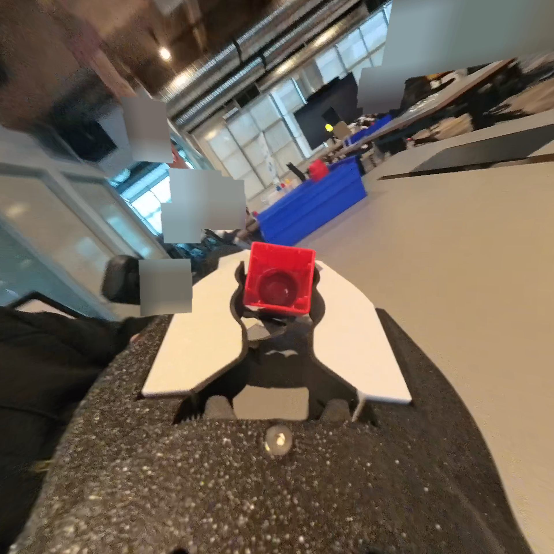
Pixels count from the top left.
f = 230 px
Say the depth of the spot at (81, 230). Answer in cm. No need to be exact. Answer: 272 cm
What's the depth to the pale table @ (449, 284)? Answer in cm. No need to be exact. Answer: 22 cm
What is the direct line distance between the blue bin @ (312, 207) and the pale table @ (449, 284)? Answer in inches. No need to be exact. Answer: 16 in
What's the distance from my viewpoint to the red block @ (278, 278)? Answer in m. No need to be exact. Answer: 0.12 m
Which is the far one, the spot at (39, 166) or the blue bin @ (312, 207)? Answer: the spot at (39, 166)
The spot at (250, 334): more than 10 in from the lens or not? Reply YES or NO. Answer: NO
